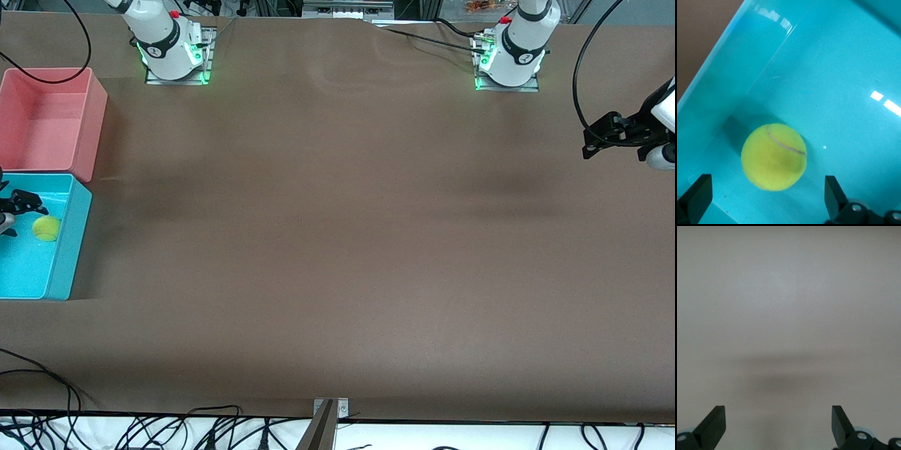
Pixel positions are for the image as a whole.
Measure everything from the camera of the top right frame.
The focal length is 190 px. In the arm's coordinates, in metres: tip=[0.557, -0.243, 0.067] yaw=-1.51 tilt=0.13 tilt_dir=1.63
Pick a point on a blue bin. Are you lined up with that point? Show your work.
Blue bin: at (717, 97)
Spot straight below the gripper: (775, 167)
Offset right in the picture: about -0.046 m
Offset up in the picture: about 0.071 m
Picture right, in the arm's axes = (cos(yaw), sin(yaw)) = (cos(-1.51), sin(-1.51)) = (0.061, -0.998)
Picture up, in the arm's axes = (-sin(yaw), cos(yaw)) = (0.998, 0.061)
Move = offset right * picture right + offset up * picture up = -0.046 * (0.061, -0.998) + 0.071 * (0.998, 0.061) = (0.068, 0.050) m
Target = tip + move = (0.557, -0.243) + (0.068, 0.050) = (0.625, -0.193) m
Distance to move = sqrt(0.068^2 + 0.050^2) = 0.084 m
Lined up (within 0.02 m)? 0.084 >= 0.02, so no
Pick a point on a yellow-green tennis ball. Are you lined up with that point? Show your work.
Yellow-green tennis ball: at (774, 156)
Spot straight below the gripper: (775, 167)
Offset right in the picture: about 0.000 m
Offset up in the picture: about 0.010 m
Picture right, in the arm's axes = (cos(yaw), sin(yaw)) = (cos(-1.51), sin(-1.51)) = (0.061, -0.998)
Picture up, in the arm's axes = (-sin(yaw), cos(yaw)) = (0.998, 0.061)
Move = offset right * picture right + offset up * picture up = 0.000 * (0.061, -0.998) + 0.010 * (0.998, 0.061) = (0.010, 0.001) m
Target = tip + move = (0.557, -0.243) + (0.010, 0.001) = (0.567, -0.242) m
Distance to move = sqrt(0.010^2 + 0.001^2) = 0.010 m
Lined up (within 0.02 m)? 0.010 < 0.02, so yes
